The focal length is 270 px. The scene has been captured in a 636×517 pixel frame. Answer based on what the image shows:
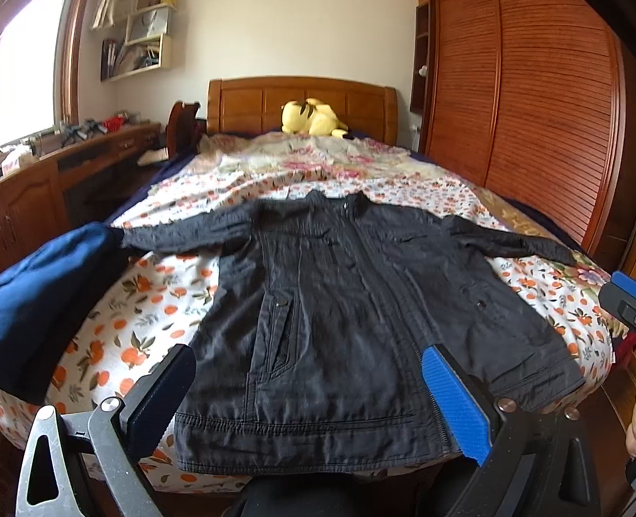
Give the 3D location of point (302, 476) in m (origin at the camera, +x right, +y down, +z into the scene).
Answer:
(-0.011, 0.177, 0.168)

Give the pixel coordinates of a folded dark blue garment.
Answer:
[37, 293]

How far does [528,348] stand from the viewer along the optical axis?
240mm

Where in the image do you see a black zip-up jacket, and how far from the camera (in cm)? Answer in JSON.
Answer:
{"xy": [337, 310], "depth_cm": 28.7}

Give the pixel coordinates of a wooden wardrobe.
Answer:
(525, 108)

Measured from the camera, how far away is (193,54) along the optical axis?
1.411 meters

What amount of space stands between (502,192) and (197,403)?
4.165 ft

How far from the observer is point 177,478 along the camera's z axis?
0.149m

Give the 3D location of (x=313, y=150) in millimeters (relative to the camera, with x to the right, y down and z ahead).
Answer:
(-22, -576, 1361)

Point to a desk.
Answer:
(51, 174)

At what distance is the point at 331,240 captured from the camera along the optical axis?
1.616ft

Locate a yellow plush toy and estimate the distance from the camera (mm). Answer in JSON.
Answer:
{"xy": [310, 117], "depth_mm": 1530}

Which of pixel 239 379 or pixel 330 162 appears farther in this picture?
pixel 330 162

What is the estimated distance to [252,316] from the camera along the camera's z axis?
26.0cm

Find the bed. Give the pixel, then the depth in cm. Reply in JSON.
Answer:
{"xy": [161, 302], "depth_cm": 32.0}

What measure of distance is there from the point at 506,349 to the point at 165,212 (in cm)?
72.3

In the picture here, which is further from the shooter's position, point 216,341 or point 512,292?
point 512,292

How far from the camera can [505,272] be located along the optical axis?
17.75 inches

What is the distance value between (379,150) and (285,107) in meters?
0.645

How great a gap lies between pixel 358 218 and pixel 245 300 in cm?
37.2

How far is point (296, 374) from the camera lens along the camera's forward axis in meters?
0.202

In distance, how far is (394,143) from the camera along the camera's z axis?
6.129ft

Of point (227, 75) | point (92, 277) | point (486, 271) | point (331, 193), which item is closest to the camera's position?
point (92, 277)
